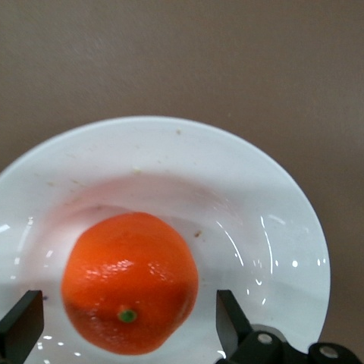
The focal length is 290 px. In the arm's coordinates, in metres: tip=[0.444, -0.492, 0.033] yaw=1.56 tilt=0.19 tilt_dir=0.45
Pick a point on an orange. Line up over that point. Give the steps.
Orange: at (130, 282)
Spot straight below the gripper: (130, 296)
Offset right in the image ≈ 0.000 m
Offset up in the image ≈ 0.022 m
Image right, in the arm's axes = (cos(yaw), sin(yaw)) = (cos(1.56), sin(1.56)) = (0.011, 1.000)
Image up, in the arm's axes = (-sin(yaw), cos(yaw)) = (-1.000, 0.011)
Move = offset right × image right + offset up × image up = 0.000 × (0.011, 1.000) + 0.022 × (-1.000, 0.011) = (-0.022, 0.000) m
Goal = tip + move = (0.444, -0.492) + (-0.022, 0.000) = (0.422, -0.492) m
Length of the move = √((-0.022)² + 0.000²) = 0.022 m
Lined up to begin with (within 0.02 m)? 0.022 ≥ 0.02, so no
